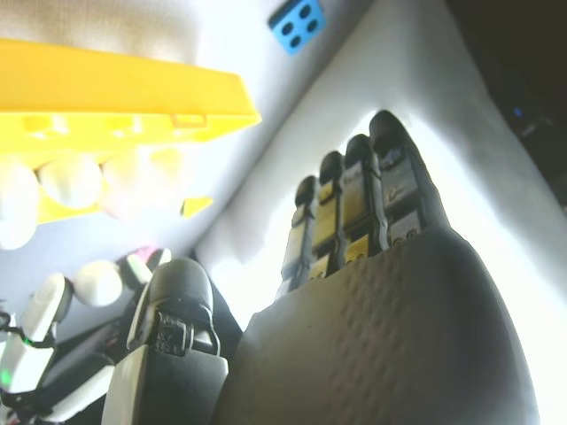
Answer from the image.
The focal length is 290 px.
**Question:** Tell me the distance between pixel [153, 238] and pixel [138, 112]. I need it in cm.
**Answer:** 34.3

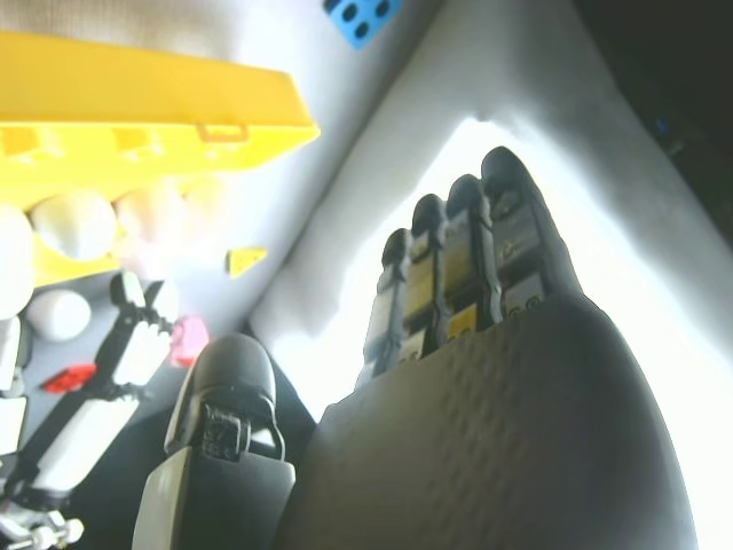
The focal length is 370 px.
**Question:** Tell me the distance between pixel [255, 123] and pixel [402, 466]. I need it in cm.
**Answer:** 17.1

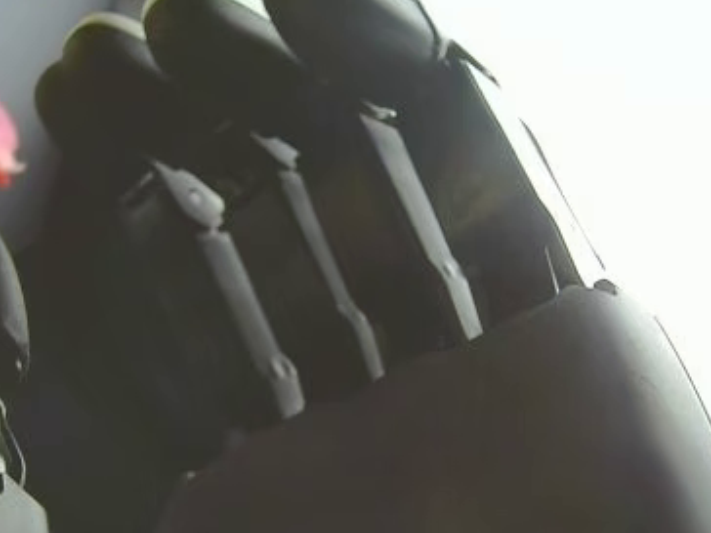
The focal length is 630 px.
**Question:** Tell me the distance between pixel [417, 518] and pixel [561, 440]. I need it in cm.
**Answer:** 1.6

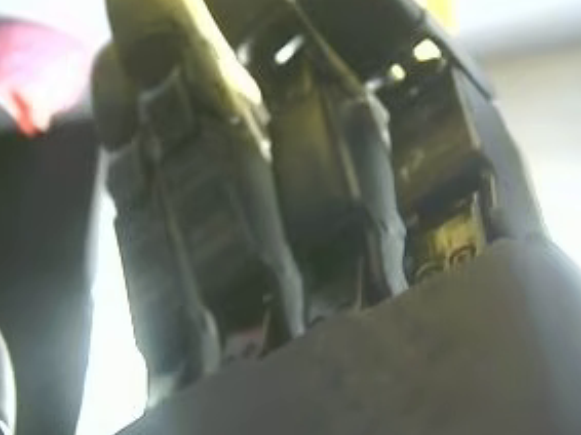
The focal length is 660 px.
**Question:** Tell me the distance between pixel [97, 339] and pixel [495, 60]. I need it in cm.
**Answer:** 32.6

